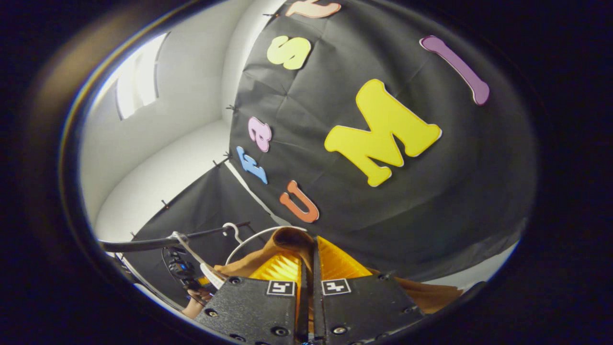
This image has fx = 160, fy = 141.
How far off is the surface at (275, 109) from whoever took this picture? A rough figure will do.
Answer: 0.65 m
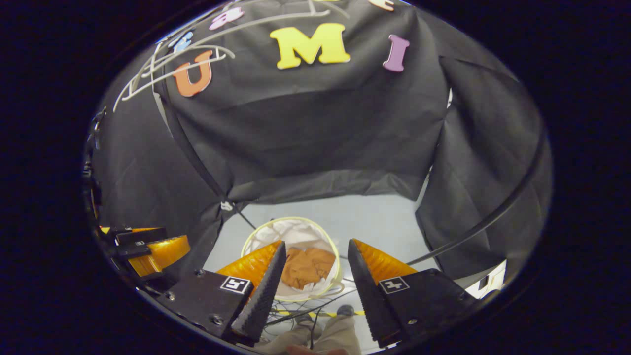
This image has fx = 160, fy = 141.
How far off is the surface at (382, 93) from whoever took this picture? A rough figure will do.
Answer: 0.62 m
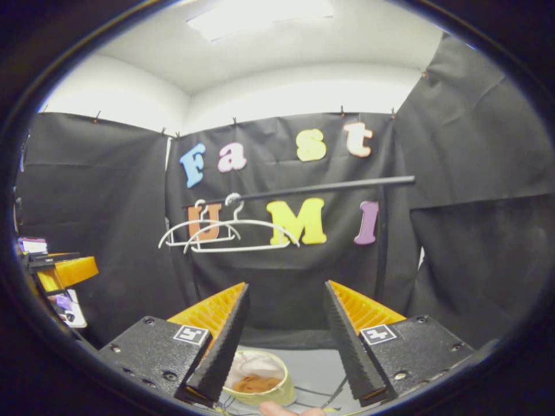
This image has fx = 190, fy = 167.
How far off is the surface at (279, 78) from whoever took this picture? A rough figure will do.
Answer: 1.52 m
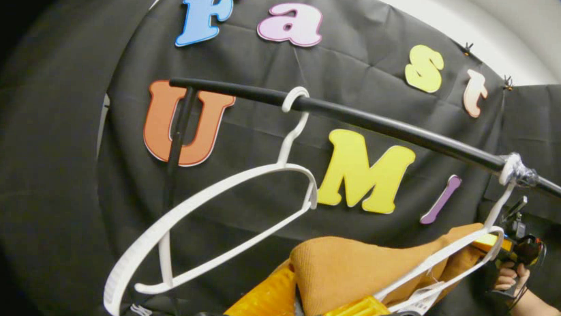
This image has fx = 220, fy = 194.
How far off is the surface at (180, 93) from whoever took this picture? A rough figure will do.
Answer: 0.60 m
